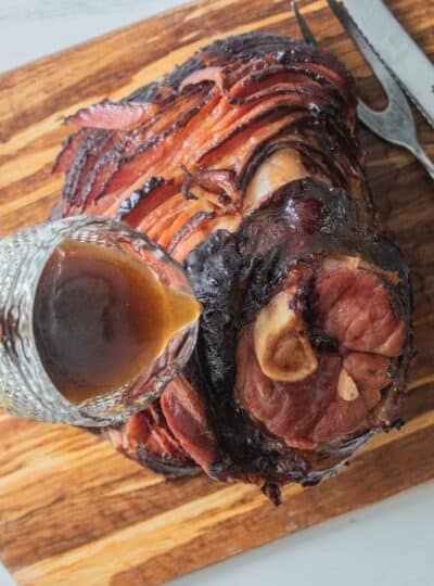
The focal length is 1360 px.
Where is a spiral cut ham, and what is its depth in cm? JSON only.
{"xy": [255, 260], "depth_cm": 73.2}
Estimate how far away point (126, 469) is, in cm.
89.7
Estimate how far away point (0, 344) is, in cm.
64.6
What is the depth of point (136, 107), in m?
0.81
